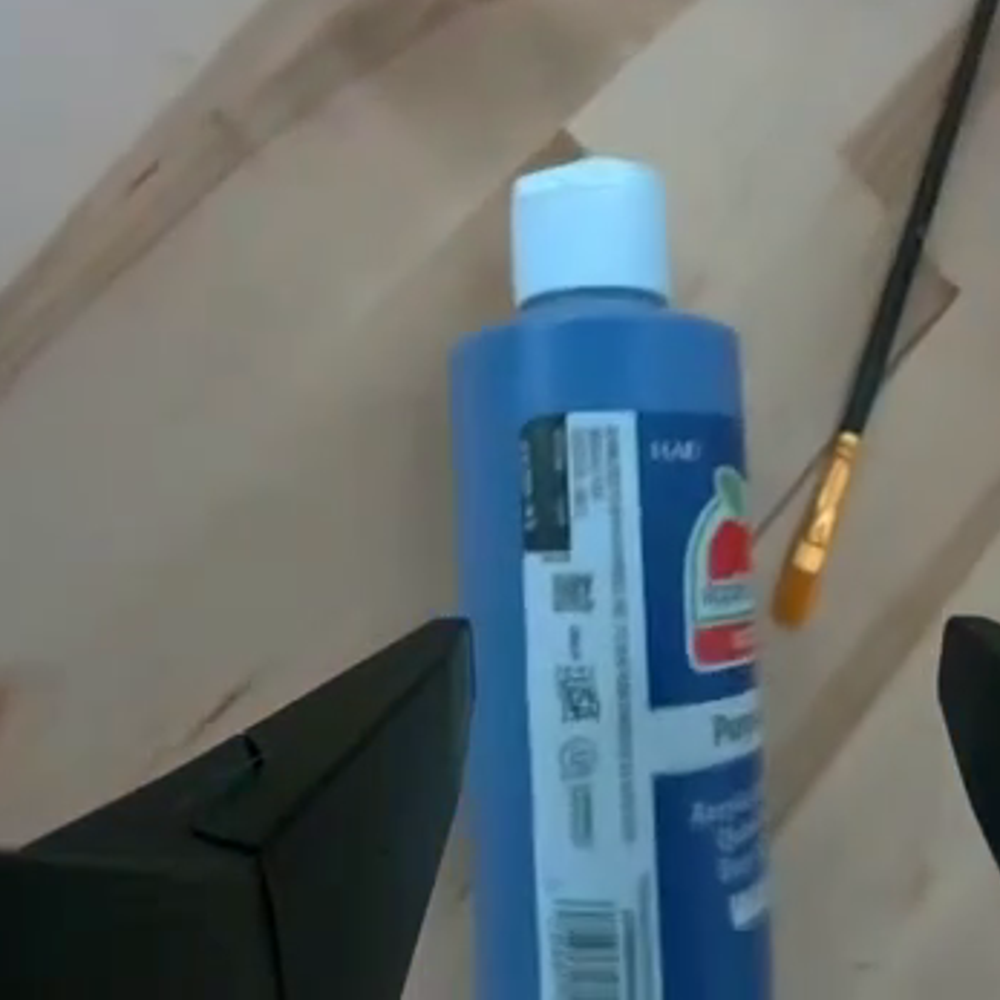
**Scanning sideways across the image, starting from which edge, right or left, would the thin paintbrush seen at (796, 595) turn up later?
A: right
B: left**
B: left

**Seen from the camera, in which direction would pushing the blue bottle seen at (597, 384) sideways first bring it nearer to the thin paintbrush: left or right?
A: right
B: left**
A: right

